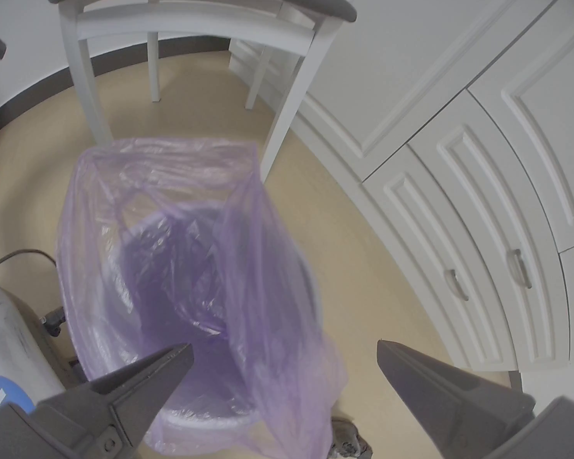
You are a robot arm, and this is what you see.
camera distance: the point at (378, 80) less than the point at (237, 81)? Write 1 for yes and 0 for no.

1

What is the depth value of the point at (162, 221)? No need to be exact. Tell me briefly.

About 19 centimetres.

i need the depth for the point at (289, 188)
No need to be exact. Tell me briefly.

Approximately 58 centimetres.

